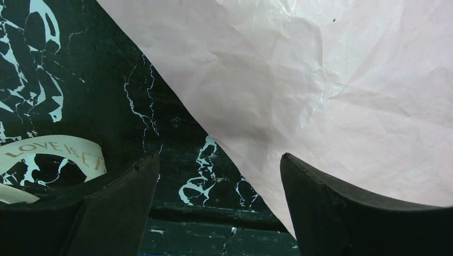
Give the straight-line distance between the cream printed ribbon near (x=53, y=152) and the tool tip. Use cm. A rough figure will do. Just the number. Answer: 12
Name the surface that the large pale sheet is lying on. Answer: the dark marble-patterned surface
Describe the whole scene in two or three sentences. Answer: A wrinkled, pale pinkish-white sheet covers the right side of a dark green surface with light, vein-like markings. A curled cream ribbon with printed lettering lies at the left edge. Two dark gripper fingers come in from the bottom of the view.
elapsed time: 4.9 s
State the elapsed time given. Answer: 4.9 s
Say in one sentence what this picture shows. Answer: A gripper's two dark fingers reach over a dark green, marble-patterned surface partly covered by a large, wrinkled pale sheet, with a printed cream ribbon at the left.
